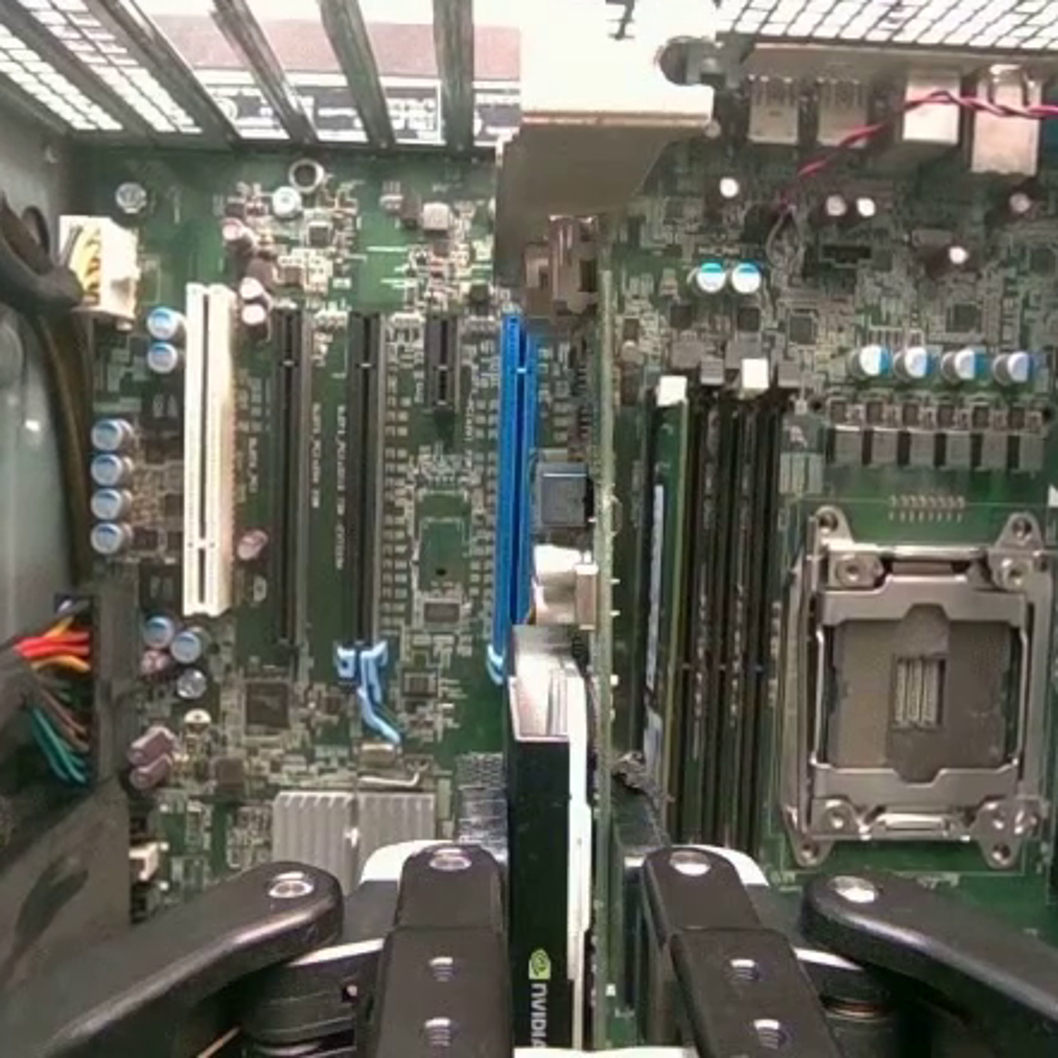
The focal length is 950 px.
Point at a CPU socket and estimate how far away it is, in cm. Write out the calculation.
Position in the image: (910, 716)
Edges: (910, 839), (918, 544)
Apparent span = √((918 − 910)² + (839 − 544)²) = 295 px
Actual span ≈ 8.3 cm
Depth = focal length × actual span / apparent span = 950 × 8.3 / 295 = 26.7 cm
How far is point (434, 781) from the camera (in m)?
0.263
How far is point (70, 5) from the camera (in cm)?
16.7
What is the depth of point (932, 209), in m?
0.258
